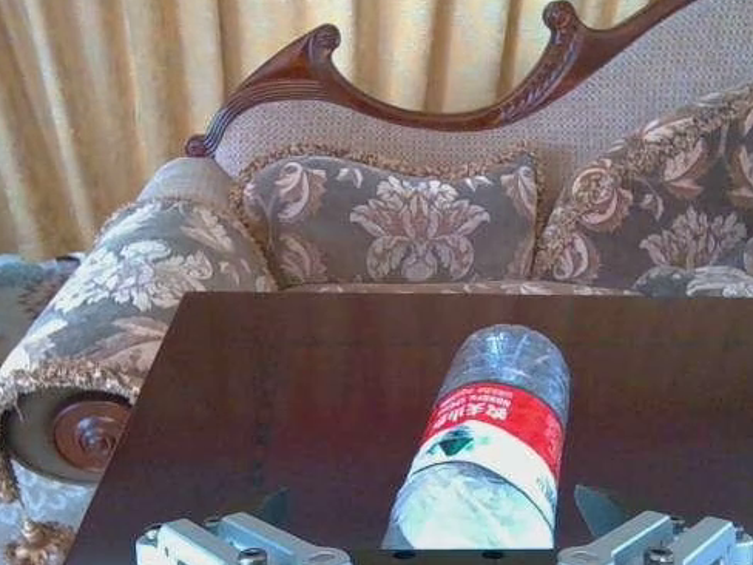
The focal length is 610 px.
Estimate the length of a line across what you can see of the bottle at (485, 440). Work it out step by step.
Physical span ~ 5.9 cm
Endpoints: (424, 434), (561, 449)
Span in the image = sqrt((561 - 424)**2 + (449 - 434)**2) = 138 px
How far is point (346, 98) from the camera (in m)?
1.46
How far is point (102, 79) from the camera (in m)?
1.87
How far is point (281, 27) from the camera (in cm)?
186.2
